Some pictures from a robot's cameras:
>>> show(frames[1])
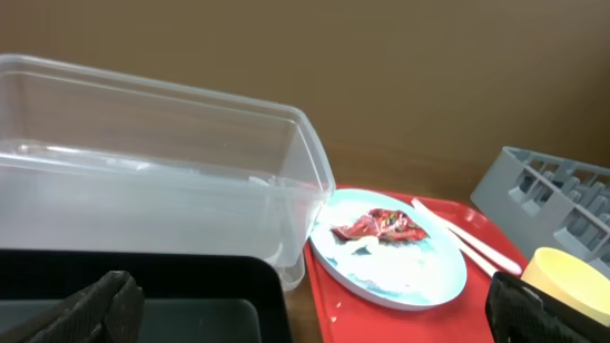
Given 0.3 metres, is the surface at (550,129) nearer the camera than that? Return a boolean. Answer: false
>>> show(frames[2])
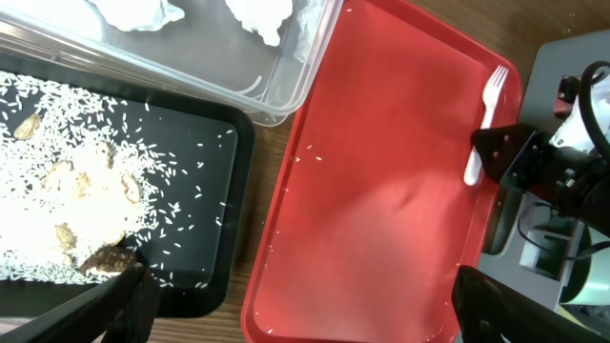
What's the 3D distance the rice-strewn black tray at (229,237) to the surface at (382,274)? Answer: 0.194 metres
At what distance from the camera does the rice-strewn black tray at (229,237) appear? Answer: 0.301 metres
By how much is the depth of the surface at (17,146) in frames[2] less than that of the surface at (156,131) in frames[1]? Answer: 0.175 metres
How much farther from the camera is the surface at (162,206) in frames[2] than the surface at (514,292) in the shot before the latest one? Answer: 0.202 metres
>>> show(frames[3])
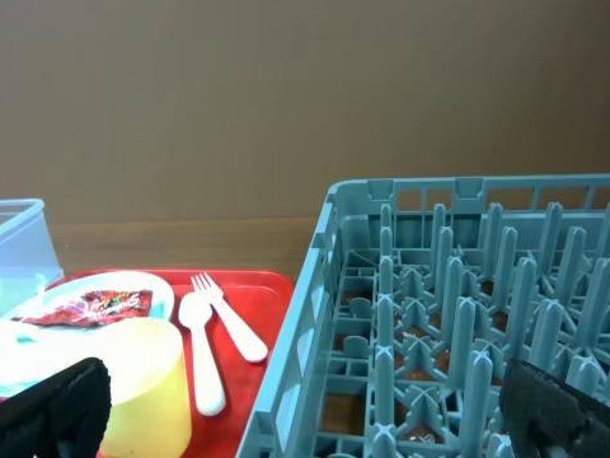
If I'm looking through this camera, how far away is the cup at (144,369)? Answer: 0.284 metres
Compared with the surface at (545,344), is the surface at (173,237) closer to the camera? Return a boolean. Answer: false
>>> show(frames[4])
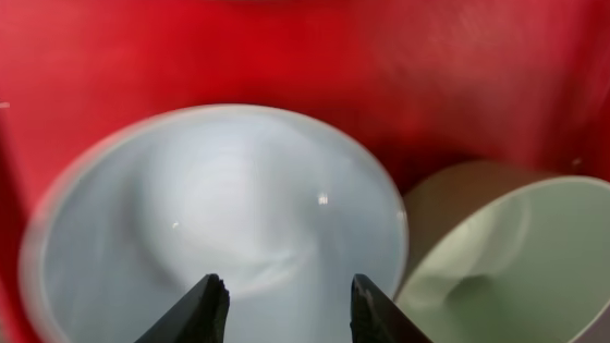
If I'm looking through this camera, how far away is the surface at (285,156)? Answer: 0.147 metres
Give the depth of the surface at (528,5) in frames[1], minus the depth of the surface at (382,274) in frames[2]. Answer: 0.222 metres
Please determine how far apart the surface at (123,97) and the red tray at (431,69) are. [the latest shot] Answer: 0.123 metres
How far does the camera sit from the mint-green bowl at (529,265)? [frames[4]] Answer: 0.196 metres
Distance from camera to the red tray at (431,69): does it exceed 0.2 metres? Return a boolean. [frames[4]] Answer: false
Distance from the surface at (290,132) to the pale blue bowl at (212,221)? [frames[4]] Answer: 0.051 metres
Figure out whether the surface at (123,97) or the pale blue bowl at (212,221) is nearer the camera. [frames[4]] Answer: the surface at (123,97)
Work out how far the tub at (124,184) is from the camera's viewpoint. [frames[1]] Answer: 0.252 metres
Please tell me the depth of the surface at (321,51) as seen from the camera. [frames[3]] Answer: 0.544 metres
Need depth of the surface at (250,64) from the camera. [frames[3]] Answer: 0.560 metres
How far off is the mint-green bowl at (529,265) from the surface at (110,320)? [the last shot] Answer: 0.208 metres
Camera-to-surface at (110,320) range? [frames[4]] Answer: 0.136 metres
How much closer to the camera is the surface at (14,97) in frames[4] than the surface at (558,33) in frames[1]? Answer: 0.520 metres
